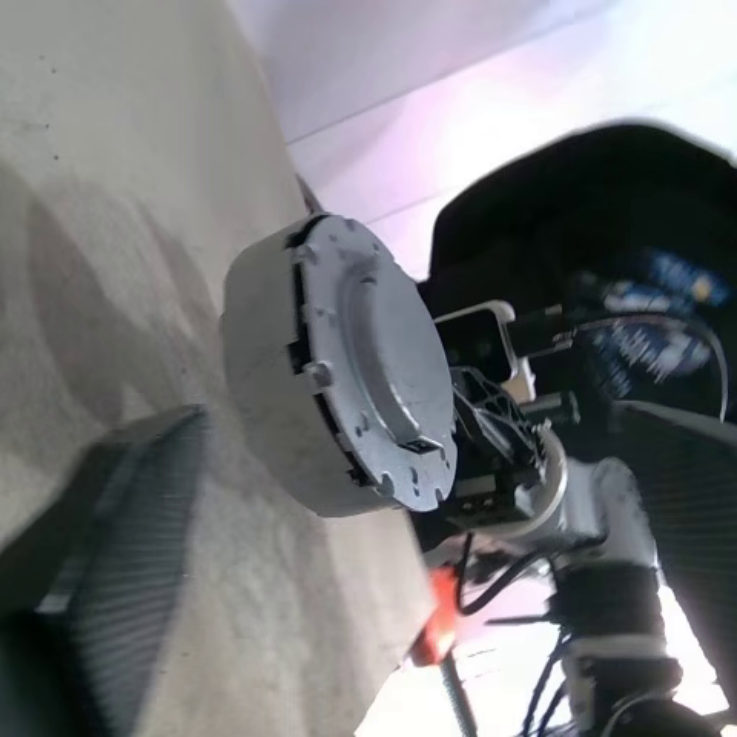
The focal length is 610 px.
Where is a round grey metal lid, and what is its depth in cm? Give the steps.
Location: (378, 367)
Endpoints: (319, 222), (433, 507)
Size in the image = √((433 − 319)² + (507 − 222)²) = 307 px
Physical size ≈ 8.3 cm
Distance = focal length × physical size ÷ size in the image = 610 × 8.3 ÷ 307 = 16.5 cm
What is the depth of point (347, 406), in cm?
14.0
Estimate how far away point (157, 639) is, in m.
0.079
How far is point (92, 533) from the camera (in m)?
0.062
